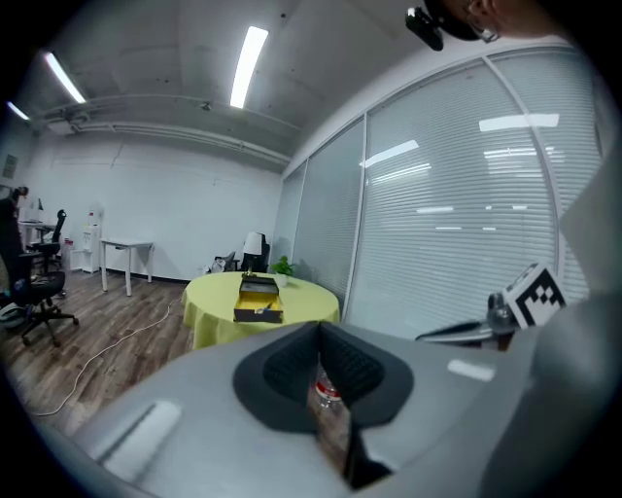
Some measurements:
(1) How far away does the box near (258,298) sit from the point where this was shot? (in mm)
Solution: 738 mm from the camera.
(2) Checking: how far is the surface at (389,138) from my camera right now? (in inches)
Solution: 33.8 in or so.
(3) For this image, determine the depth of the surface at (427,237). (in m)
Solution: 0.638 m.
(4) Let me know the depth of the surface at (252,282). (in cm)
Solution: Approximately 83.2 cm.
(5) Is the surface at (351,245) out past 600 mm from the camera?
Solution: Yes
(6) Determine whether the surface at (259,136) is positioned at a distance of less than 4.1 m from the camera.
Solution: Yes
